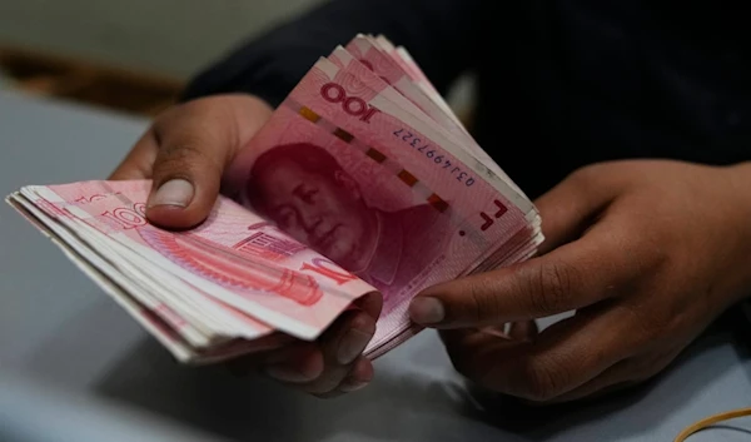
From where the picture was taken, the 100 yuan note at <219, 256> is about 32.5 centimeters away.
